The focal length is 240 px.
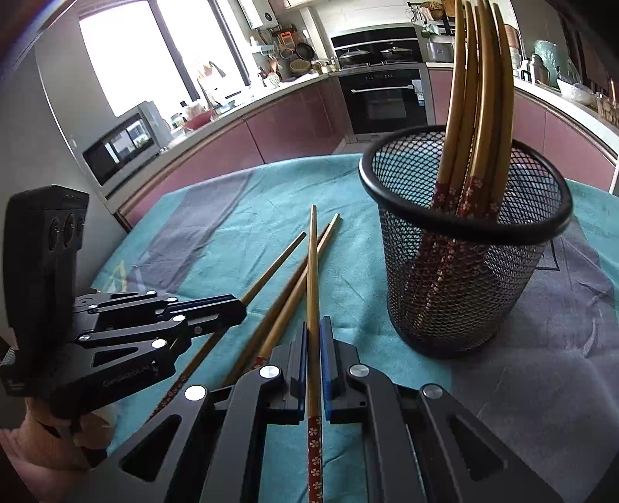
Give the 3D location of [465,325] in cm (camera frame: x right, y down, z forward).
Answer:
(7.2, 2.6, 8.9)

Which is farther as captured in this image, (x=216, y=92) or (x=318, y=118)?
(x=318, y=118)

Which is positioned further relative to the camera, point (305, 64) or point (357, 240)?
point (305, 64)

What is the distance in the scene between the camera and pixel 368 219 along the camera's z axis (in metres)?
0.200

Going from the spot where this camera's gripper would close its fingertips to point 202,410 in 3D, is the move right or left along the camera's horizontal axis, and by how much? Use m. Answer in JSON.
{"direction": "left", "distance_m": 0.033}

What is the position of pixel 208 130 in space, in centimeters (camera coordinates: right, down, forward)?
(-40.1, -55.4, 78.0)

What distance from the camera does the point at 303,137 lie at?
4.792 ft

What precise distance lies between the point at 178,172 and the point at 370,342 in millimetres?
844

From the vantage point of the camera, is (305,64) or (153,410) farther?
(305,64)

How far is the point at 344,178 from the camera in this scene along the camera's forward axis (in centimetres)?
25.8

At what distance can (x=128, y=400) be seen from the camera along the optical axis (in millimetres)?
143

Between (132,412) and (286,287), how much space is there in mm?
181

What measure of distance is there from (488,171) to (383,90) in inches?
89.72

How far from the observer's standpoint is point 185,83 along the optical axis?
1.169 meters

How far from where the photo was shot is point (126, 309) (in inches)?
4.87

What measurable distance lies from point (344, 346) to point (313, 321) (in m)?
0.028

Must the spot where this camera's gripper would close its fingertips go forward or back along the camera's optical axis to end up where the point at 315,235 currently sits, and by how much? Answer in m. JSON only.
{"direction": "forward", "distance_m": 0.044}

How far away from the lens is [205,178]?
2.672 ft

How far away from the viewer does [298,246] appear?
206 mm

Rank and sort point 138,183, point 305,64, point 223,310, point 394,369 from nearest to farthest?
point 394,369
point 223,310
point 138,183
point 305,64

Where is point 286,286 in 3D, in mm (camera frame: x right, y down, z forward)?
(-16, 13, 174)

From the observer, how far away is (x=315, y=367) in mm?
99

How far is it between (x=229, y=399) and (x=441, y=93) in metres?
2.373

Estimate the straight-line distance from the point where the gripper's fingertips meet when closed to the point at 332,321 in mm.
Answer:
24

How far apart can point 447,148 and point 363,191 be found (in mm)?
148

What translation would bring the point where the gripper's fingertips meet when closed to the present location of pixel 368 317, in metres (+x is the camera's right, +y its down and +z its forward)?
(0.036, -0.006, 0.011)

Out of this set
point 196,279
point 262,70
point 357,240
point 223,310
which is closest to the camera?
point 223,310
